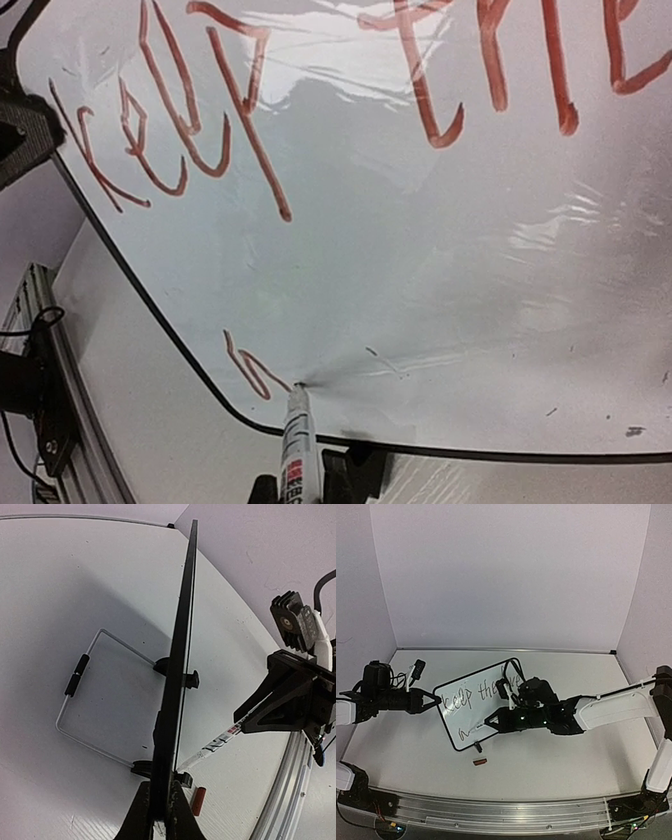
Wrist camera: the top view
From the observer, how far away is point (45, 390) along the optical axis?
1.198 feet

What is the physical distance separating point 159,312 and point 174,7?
12.8 cm

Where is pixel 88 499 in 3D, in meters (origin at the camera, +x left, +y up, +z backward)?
(0.207, -0.210, -0.293)

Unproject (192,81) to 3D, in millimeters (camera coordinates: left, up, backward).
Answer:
(36, 44, -104)

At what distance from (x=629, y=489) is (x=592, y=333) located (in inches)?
3.55

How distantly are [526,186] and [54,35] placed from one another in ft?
0.468

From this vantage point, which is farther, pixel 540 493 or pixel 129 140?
pixel 540 493

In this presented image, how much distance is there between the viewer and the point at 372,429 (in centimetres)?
16.5

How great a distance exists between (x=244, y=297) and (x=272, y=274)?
0.062 feet

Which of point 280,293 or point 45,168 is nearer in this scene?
point 280,293

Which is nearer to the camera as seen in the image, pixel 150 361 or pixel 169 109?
pixel 169 109

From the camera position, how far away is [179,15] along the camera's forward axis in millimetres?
93

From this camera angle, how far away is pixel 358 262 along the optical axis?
11.9 cm

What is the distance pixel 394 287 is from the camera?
119 mm

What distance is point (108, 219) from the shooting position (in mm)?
155

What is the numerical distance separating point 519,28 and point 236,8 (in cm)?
6.0

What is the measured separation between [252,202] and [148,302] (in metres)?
0.088

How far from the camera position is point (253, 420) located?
0.204 m

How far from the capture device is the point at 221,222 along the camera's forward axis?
13.1 centimetres

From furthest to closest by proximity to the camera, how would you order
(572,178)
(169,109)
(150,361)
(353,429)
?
1. (150,361)
2. (353,429)
3. (169,109)
4. (572,178)

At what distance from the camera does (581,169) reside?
0.080 meters

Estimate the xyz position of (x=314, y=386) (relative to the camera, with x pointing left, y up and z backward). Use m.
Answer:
(0.008, -0.051, -0.163)

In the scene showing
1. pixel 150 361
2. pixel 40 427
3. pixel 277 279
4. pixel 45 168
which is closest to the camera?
pixel 277 279
